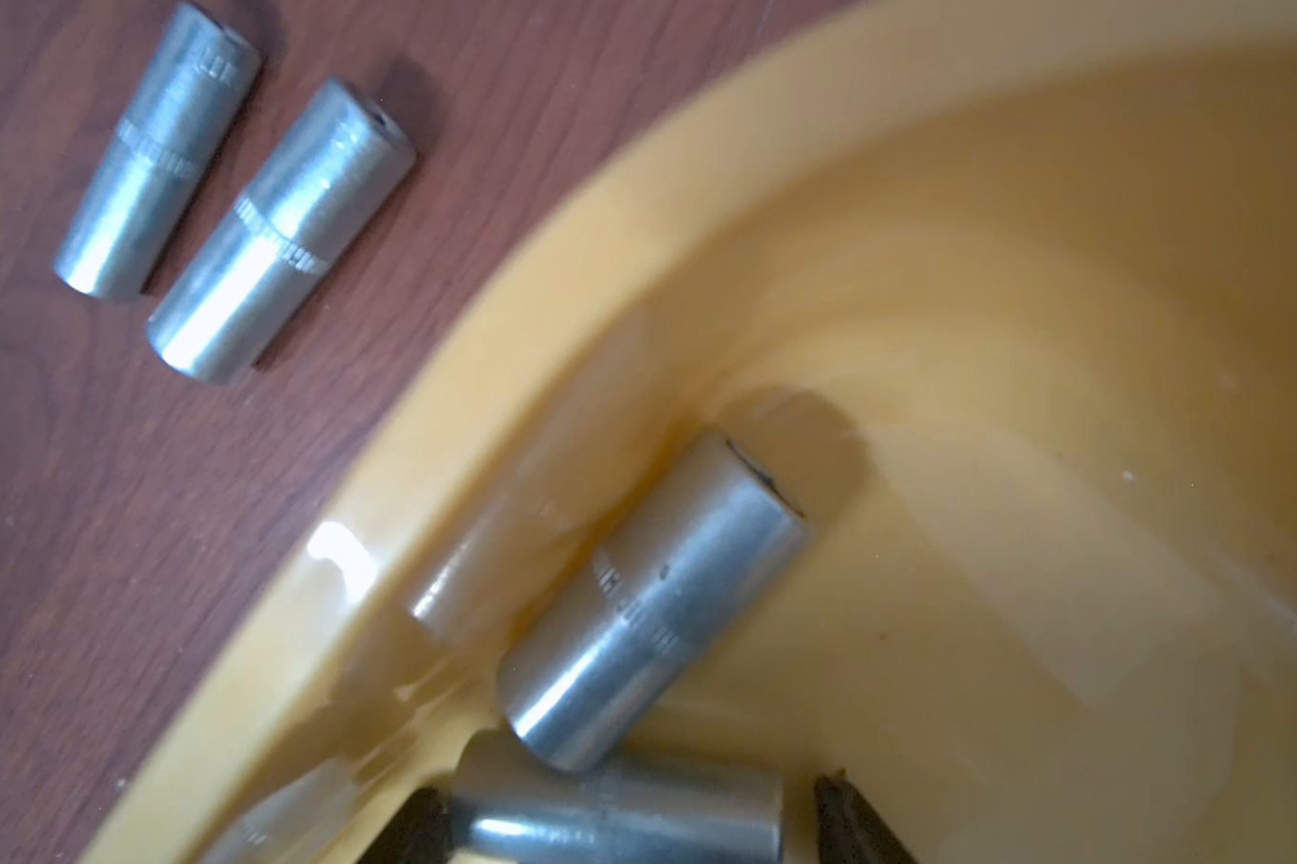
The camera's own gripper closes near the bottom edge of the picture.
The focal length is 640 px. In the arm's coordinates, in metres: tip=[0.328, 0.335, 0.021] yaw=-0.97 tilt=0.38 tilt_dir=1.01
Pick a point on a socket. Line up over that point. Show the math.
Socket: pixel (614, 840)
Going straight down, the gripper lands at: (648, 829)
Error right in the picture ≈ -0.005 m
Error up in the picture ≈ 0.002 m
Picture right, in the arm's axes = (cos(yaw), sin(yaw)) = (cos(-0.97), sin(-0.97)) = (0.565, -0.825)
Picture up, in the arm's axes = (-sin(yaw), cos(yaw)) = (0.825, 0.565)
Move = error right * picture right + error up * picture up = -0.005 * (0.565, -0.825) + 0.002 * (0.825, 0.565) = (-0.001, 0.005) m
Target = tip + move = (0.328, 0.335) + (-0.001, 0.005) = (0.327, 0.340) m
Length of the move = sqrt((-0.001)^2 + 0.005^2) = 0.005 m
Already lined up (within 0.02 m)? 0.005 < 0.02, so yes
